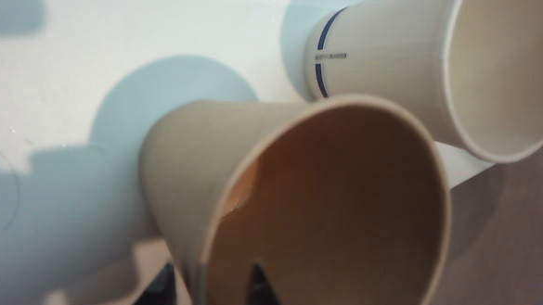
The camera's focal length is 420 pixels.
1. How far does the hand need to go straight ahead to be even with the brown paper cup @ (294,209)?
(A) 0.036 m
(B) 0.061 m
(B) 0.061 m
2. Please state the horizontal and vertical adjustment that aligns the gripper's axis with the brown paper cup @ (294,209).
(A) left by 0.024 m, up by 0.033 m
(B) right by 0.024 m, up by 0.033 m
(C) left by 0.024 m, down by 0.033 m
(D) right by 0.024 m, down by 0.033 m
(D) right by 0.024 m, down by 0.033 m
